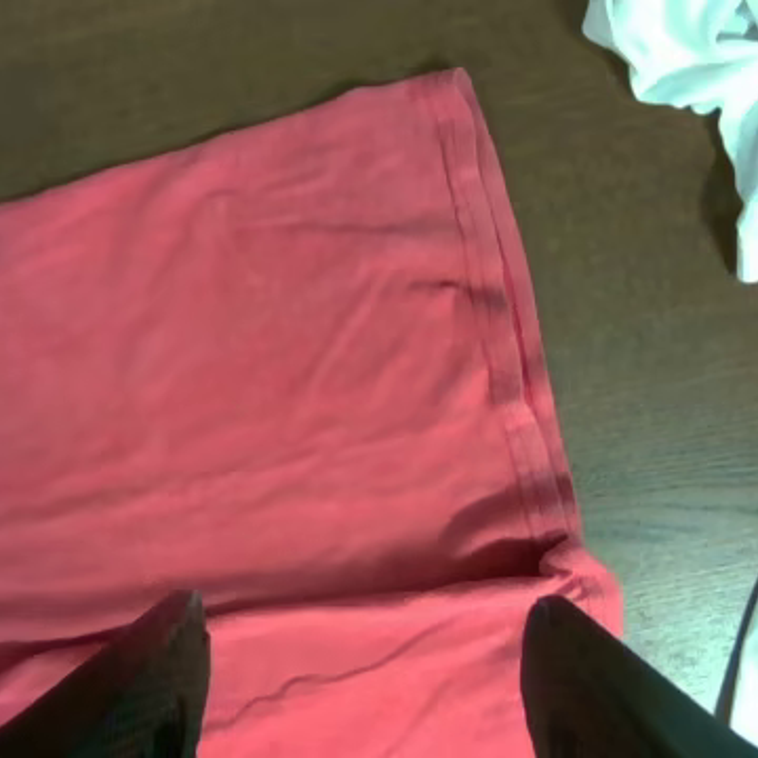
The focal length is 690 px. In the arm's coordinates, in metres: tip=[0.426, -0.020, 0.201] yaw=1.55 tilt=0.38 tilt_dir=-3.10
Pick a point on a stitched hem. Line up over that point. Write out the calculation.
Stitched hem: at (508, 340)
Where the gripper would land: (377, 433)
Error right in the picture ≈ 0.056 m
Error up in the picture ≈ 0.041 m
Picture right, in the arm's axes = (cos(yaw), sin(yaw)) = (cos(1.55), sin(1.55)) = (0.021, 1.000)
Picture up, in the arm's axes = (-sin(yaw), cos(yaw)) = (-1.000, 0.021)
Move = error right · picture right + error up · picture up = 0.056 · (0.021, 1.000) + 0.041 · (-1.000, 0.021) = (-0.040, 0.057) m
Goal = tip + move = (0.426, -0.020) + (-0.040, 0.057) = (0.386, 0.037) m
Length of the move = √((-0.040)² + 0.057²) = 0.070 m
Lined up already (within 0.02 m)? 0.070 ≥ 0.02, so no
